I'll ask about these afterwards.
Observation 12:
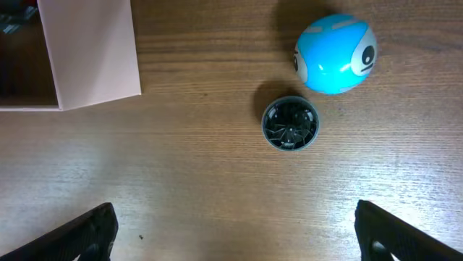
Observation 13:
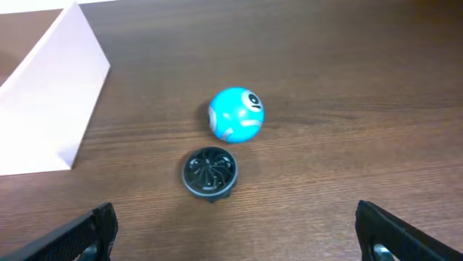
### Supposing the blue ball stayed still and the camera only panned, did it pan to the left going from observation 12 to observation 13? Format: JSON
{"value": "no"}

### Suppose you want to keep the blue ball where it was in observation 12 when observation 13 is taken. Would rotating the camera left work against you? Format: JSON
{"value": "no"}

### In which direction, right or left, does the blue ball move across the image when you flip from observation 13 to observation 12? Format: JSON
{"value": "right"}

